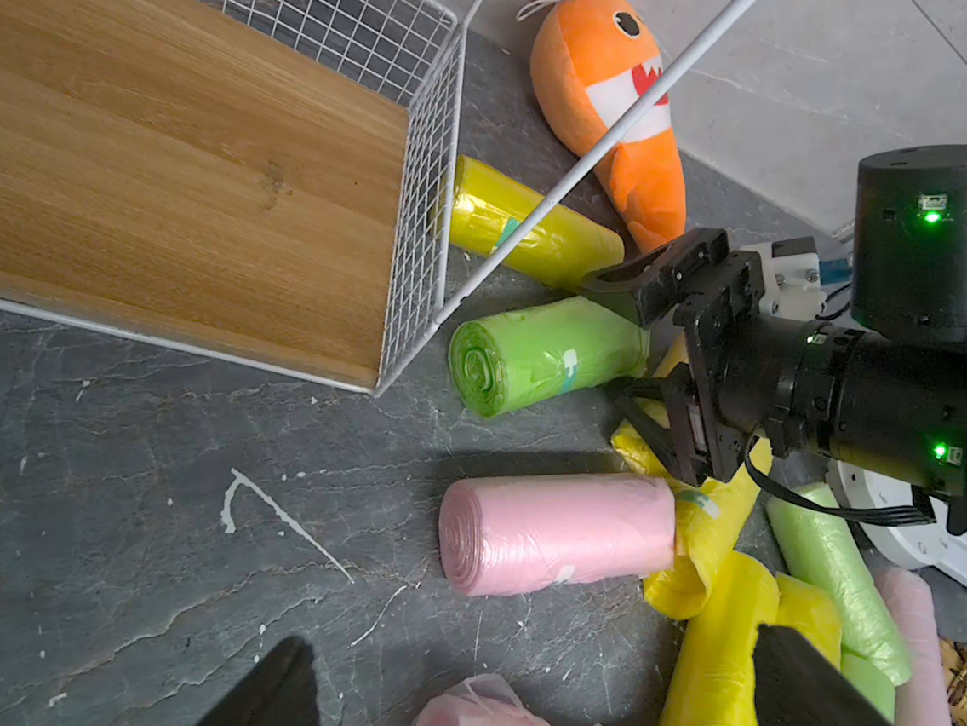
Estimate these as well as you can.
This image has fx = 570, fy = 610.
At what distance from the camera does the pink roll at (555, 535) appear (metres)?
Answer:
About 0.274 meters
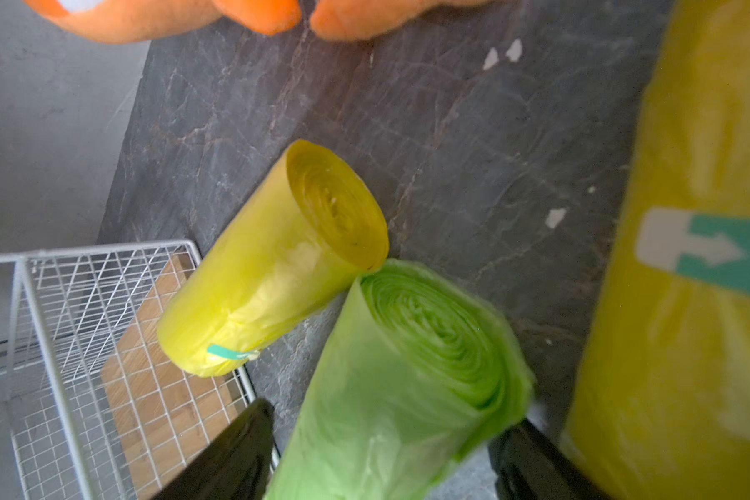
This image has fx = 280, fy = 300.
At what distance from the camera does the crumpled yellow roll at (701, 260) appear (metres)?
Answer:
About 0.046 meters
